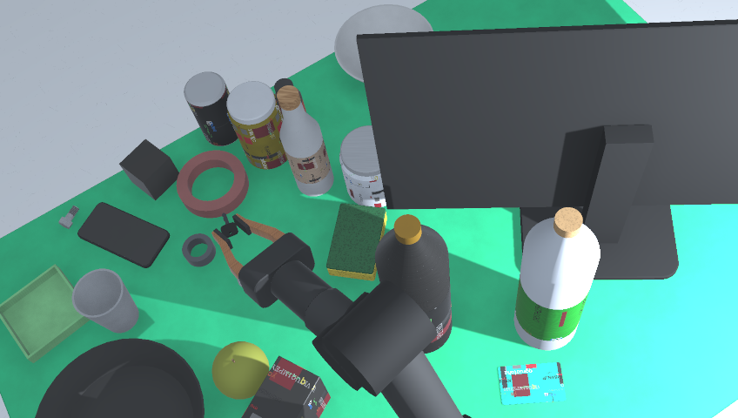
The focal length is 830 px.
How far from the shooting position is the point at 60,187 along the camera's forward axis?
7.005ft

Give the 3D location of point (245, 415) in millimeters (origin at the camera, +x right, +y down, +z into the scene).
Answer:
(-157, 263, 1051)

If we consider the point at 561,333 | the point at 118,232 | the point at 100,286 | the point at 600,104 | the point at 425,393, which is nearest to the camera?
the point at 425,393

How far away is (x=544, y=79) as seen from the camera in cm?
91.4

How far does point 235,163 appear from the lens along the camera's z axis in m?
1.324

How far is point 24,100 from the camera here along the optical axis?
7.499 feet

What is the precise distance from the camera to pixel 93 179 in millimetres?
2136

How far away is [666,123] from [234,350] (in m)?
0.628

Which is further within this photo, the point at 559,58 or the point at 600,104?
the point at 600,104

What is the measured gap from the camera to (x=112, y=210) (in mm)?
1326

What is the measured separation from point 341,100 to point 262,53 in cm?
95.1

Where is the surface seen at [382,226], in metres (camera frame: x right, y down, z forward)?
(0.020, 0.027, 1.239)

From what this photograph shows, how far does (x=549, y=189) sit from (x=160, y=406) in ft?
2.042

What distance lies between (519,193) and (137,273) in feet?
1.948

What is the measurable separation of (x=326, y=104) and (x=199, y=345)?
45.3 cm

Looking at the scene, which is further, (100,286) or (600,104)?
(100,286)

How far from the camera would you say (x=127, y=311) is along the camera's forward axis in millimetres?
1190

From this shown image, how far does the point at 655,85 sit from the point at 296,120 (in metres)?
0.480

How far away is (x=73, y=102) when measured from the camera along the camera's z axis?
7.429ft

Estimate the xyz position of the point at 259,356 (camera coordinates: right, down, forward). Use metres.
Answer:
(-0.149, 0.202, 1.129)

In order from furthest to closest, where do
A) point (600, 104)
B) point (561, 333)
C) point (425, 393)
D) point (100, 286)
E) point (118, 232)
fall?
point (118, 232) > point (100, 286) > point (561, 333) > point (600, 104) > point (425, 393)

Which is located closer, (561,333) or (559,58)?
(559,58)

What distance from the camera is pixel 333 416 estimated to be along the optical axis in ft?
3.734
